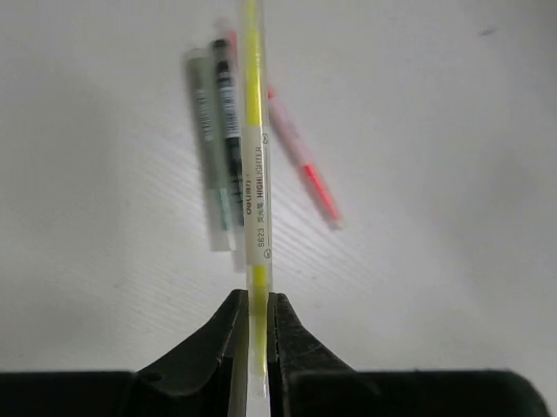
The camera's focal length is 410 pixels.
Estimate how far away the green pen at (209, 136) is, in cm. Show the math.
Physical size ≈ 10.8 cm
Endpoints: (197, 49), (223, 230)
Size in the image = √((223 - 197)² + (230 - 49)²) = 183 px
Depth = focal length · physical size / size in the image = 410 · 10.8 / 183 = 24.2 cm
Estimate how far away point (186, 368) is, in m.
0.08
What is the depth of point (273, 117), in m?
0.26
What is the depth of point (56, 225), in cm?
20.9
